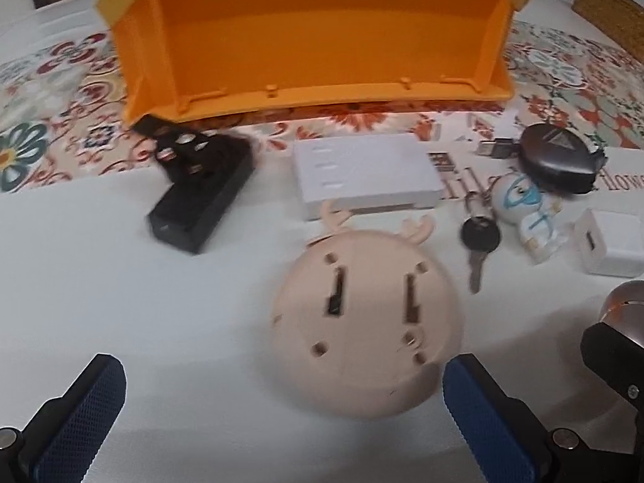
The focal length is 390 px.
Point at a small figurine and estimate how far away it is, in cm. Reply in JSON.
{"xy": [531, 211], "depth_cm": 17.3}
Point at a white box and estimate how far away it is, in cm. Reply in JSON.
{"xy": [365, 180], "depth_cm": 19.0}
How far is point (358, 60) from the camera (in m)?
0.23
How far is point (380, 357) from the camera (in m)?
0.12
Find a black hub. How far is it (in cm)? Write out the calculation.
Location: (201, 192)
Opposite edges: (173, 248), (197, 131)
Size in the image = √((197 - 173)² + (248 - 131)²) = 119 px
True size ≈ 5.7 cm
Distance from the camera = focal length × true size / size in the image = 390 × 5.7 / 119 = 18.7 cm
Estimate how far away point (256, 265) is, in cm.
18.1
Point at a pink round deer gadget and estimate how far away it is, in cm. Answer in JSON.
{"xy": [365, 324], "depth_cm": 12.5}
